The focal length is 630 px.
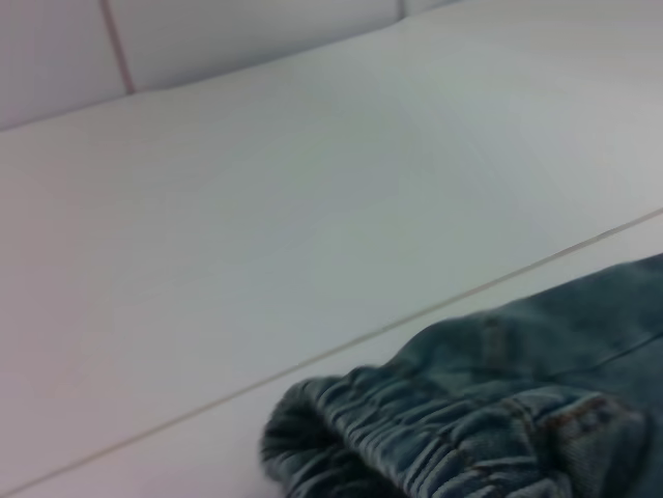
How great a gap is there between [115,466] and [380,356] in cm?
14.7

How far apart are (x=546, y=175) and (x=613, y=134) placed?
0.092 meters

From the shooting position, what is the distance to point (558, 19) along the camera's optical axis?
0.836 meters

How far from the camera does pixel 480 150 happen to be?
21.46 inches

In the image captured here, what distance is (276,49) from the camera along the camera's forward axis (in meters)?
0.800

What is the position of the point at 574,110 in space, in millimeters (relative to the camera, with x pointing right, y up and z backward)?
(230, 131, -589)

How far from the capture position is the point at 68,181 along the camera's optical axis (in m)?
0.607

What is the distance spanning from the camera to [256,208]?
0.513 m

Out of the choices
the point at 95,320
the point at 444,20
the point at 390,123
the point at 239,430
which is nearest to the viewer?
the point at 239,430

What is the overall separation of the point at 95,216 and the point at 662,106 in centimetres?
50.7

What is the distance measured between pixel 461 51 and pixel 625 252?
448 millimetres

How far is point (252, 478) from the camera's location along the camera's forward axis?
296mm

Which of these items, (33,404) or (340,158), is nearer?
(33,404)

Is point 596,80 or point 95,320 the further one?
point 596,80

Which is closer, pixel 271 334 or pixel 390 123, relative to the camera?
pixel 271 334

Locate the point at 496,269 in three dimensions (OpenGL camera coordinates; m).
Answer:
(0.109, -0.011, -0.403)

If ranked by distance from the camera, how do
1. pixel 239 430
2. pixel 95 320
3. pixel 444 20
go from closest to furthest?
pixel 239 430
pixel 95 320
pixel 444 20

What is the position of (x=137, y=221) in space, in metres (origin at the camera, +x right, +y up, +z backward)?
(-0.154, 0.025, -0.520)

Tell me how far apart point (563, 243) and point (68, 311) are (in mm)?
331

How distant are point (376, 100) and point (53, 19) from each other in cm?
36.1

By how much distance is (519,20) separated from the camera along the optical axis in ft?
2.800

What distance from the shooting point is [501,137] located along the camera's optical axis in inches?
22.09

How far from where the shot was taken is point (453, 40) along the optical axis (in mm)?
810
